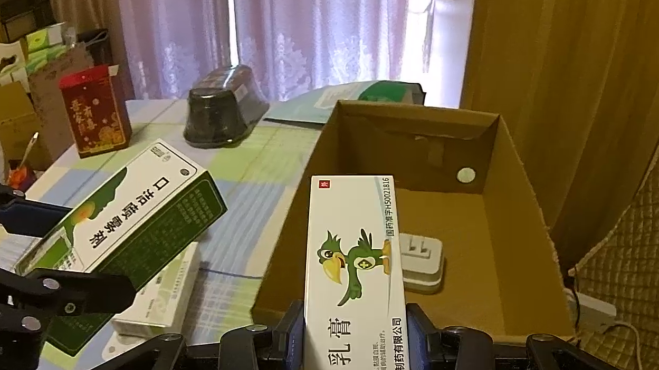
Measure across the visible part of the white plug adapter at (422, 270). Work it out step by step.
Real size ≈ 6.3 cm
Opposite edges: (422, 235), (422, 293)
Apparent size = 293 - 235 = 58 px
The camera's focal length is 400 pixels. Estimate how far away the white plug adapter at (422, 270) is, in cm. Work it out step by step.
Distance = focal length × real size / apparent size = 400 × 6.3 / 58 = 43.4 cm
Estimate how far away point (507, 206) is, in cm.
41.4
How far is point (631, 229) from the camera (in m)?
0.702
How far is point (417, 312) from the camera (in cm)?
12.9
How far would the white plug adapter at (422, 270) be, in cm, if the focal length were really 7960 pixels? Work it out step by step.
Distance = focal length × real size / apparent size = 7960 × 6.3 / 58 = 864.6 cm
